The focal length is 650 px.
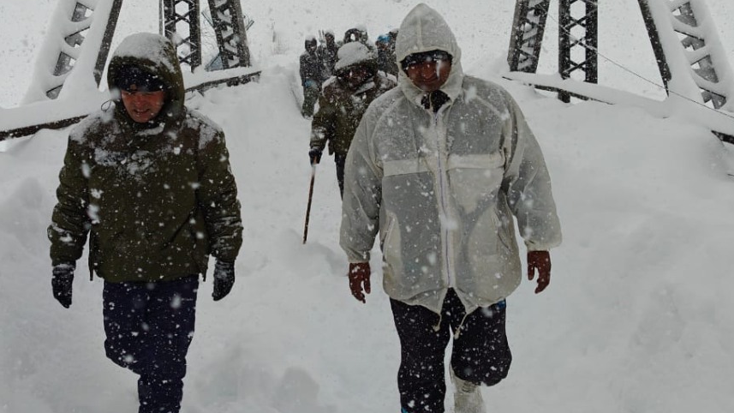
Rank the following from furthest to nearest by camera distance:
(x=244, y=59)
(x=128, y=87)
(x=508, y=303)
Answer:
(x=244, y=59) → (x=508, y=303) → (x=128, y=87)

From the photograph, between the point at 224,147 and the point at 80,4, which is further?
the point at 80,4

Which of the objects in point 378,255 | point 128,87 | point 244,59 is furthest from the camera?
point 244,59

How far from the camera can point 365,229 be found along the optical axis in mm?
3006

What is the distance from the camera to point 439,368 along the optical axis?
3012 mm

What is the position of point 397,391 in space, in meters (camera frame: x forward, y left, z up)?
(3.96, -0.18, -1.10)

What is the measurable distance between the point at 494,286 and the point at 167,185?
1498 mm

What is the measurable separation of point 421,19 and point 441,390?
1657 mm

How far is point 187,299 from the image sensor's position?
2.93 meters

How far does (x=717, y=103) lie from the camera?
267 inches

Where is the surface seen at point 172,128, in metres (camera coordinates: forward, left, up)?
(2.78, 0.86, 0.34)

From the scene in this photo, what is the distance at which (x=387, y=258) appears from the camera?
2911 mm

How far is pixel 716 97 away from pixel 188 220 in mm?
5992

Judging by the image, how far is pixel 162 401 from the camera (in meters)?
2.91

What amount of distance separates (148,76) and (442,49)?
123 cm

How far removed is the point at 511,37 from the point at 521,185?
8.47 metres

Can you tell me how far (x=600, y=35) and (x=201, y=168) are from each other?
32.7m

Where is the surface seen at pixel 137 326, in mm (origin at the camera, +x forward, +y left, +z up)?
(2876, 1033, -538)

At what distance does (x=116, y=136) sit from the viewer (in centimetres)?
271

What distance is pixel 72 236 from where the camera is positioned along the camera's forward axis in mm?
2782

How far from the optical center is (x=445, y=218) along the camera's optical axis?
279 centimetres

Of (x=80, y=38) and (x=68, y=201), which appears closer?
(x=68, y=201)

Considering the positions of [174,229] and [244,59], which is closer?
[174,229]
